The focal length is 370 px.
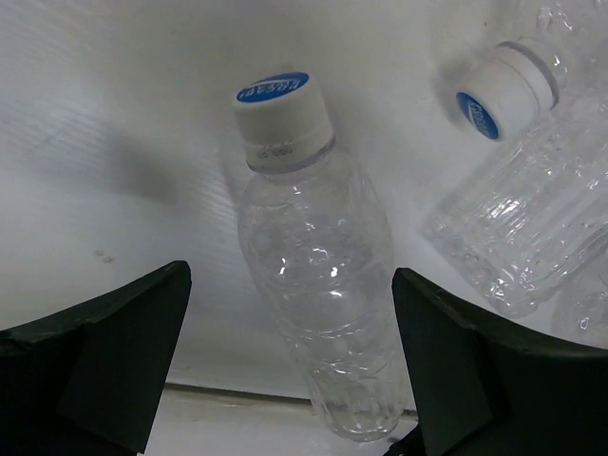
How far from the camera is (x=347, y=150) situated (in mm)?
176

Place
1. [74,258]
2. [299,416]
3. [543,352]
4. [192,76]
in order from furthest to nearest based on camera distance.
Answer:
[299,416]
[74,258]
[192,76]
[543,352]

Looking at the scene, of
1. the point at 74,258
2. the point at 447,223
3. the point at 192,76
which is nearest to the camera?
the point at 192,76

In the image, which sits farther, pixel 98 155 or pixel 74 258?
pixel 74 258

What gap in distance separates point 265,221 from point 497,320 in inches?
4.65

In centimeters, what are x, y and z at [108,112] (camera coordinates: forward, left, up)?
(13.8, 7.3, 4.4)

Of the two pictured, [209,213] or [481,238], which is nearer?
[209,213]

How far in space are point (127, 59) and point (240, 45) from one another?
4.0cm

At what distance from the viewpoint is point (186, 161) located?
0.156 m

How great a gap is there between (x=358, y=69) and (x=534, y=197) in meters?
0.151

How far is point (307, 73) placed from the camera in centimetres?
14.8

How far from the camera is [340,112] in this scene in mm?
164

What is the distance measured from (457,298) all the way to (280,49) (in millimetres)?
110

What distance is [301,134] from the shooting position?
14.5 cm

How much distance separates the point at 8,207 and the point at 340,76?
14.4cm

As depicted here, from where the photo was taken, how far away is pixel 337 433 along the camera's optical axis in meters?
0.311

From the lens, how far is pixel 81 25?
0.121 meters

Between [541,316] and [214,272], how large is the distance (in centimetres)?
28.7

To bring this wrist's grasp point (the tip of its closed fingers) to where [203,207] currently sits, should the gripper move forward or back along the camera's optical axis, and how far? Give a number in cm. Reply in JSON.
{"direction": "forward", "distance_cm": 2.2}

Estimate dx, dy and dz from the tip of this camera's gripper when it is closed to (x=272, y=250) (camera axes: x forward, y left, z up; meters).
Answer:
(0.045, 0.010, 0.007)

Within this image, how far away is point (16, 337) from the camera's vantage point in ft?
0.238

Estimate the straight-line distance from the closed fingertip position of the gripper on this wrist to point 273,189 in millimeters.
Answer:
46

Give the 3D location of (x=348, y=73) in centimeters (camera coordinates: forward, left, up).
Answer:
(15.5, -1.8, 6.6)

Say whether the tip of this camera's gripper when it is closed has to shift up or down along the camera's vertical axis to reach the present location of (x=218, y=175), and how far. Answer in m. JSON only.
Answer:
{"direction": "up", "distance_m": 0.041}

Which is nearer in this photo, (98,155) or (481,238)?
(98,155)

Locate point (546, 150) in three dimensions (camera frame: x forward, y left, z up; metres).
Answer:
(0.212, -0.140, 0.047)

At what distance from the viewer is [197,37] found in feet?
0.435
